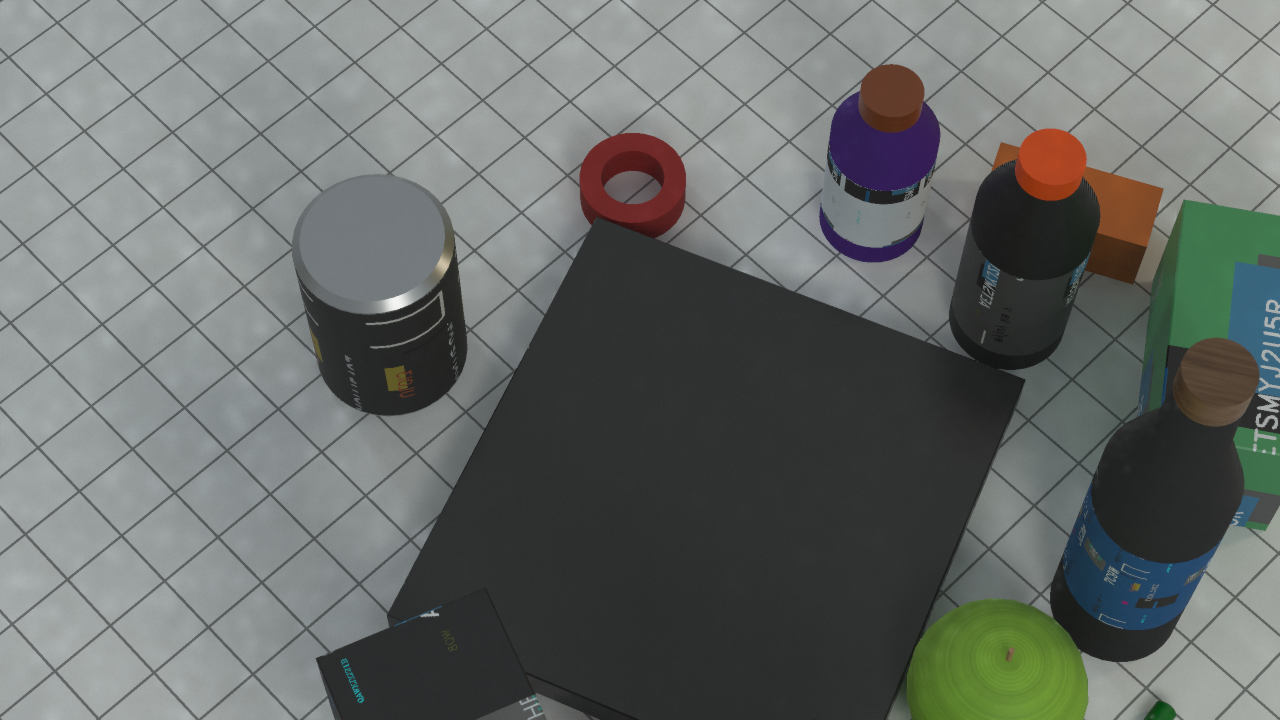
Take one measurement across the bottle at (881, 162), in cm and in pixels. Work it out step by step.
True span ≈ 5.1 cm
Edge pixels: (827, 155), (933, 170)
Span in pixels = √((933 - 827)² + (170 - 155)²) = 107 px
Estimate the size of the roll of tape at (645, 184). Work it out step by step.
True span ≈ 5.5 cm
Edge pixels: (580, 171), (685, 193)
Span in pixels = √((685 - 580)² + (193 - 171)²) = 107 px
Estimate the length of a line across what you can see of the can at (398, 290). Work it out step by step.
True span ≈ 7.2 cm
Edge pixels: (306, 312), (459, 277)
Span in pixels = √((459 - 306)² + (312 - 277)²) = 157 px
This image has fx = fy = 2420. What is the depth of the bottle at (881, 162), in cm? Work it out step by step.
Distance from the camera = focal length · true span / span in pixels = 2420 · 5.1 / 107 = 115.3 cm
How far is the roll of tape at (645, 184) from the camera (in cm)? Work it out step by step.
Distance from the camera = focal length · true span / span in pixels = 2420 · 5.5 / 107 = 124.4 cm
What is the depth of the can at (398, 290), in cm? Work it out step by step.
Distance from the camera = focal length · true span / span in pixels = 2420 · 7.2 / 157 = 111.0 cm
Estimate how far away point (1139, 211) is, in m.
1.19
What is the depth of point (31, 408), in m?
1.18
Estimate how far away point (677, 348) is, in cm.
117.3
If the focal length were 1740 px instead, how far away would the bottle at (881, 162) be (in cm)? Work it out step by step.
Distance from the camera = focal length · true span / span in pixels = 1740 · 5.1 / 107 = 82.9 cm
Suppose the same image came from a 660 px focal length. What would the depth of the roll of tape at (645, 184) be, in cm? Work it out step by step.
Distance from the camera = focal length · true span / span in pixels = 660 · 5.5 / 107 = 33.9 cm
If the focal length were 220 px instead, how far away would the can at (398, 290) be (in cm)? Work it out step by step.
Distance from the camera = focal length · true span / span in pixels = 220 · 7.2 / 157 = 10.1 cm
